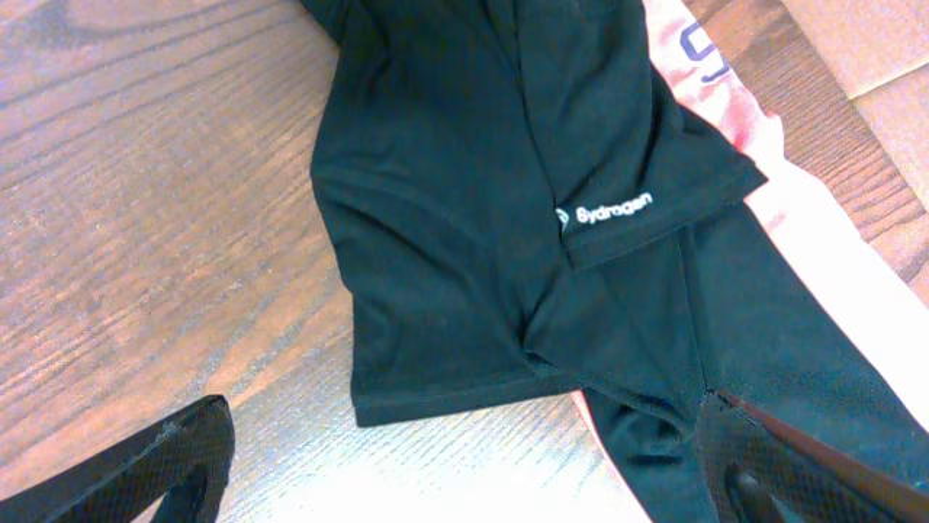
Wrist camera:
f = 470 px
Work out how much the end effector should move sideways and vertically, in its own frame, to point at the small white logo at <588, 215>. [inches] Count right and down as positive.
[3.2, 1.1]
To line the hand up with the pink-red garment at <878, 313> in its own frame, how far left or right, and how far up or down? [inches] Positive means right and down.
[11.7, 4.0]
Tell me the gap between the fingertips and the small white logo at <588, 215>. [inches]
9.1
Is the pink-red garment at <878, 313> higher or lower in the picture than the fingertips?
higher
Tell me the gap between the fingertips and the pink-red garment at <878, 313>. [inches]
15.1
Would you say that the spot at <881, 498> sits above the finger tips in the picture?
no
